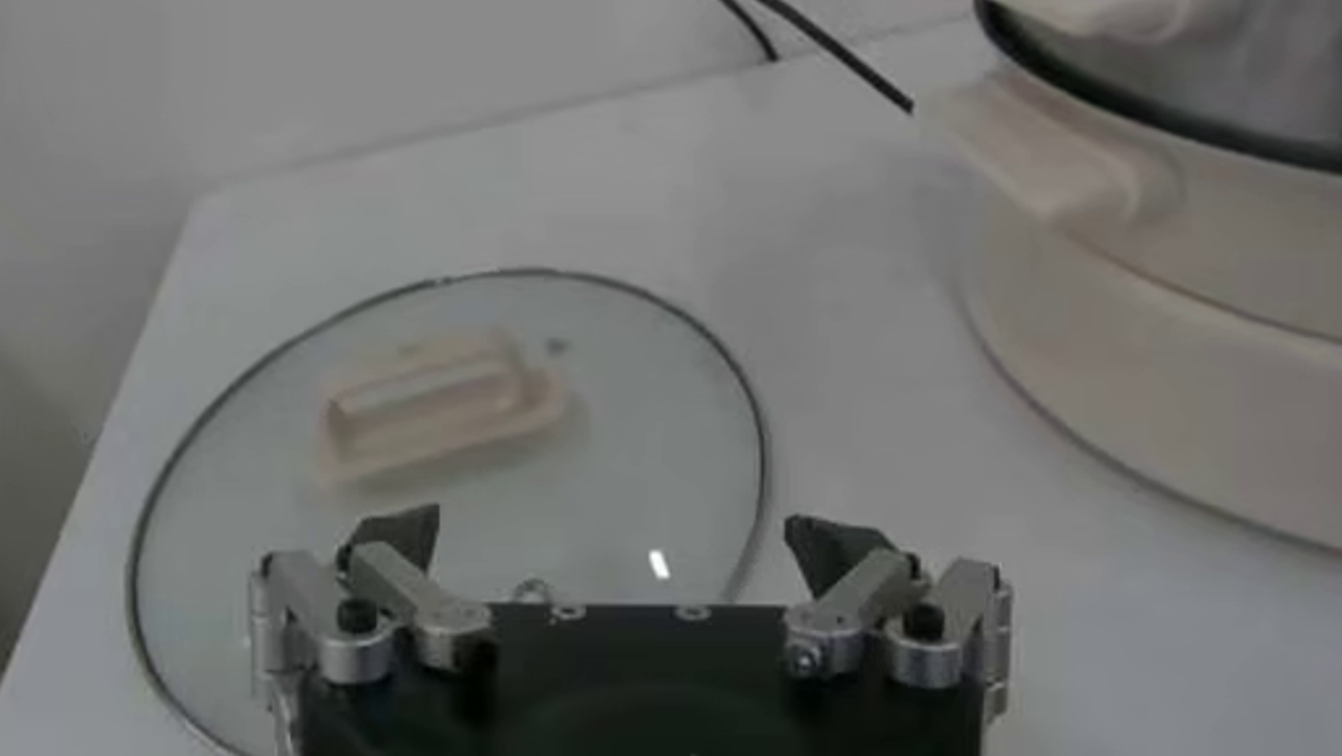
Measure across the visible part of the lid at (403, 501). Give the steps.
Actual size: about 28.2 cm
Edges: (130, 602), (741, 378)
Size in pixels = sqrt((741 - 130)^2 + (602 - 378)^2) = 651 px
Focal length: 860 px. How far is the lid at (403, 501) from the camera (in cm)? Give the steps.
Depth = focal length * actual size / size in pixels = 860 * 28.2 / 651 = 37.3 cm
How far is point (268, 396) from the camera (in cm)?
43.9
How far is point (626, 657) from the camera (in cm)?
15.0
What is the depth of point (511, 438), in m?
0.389
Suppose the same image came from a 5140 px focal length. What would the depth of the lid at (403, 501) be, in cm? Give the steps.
Depth = focal length * actual size / size in pixels = 5140 * 28.2 / 651 = 222.7 cm
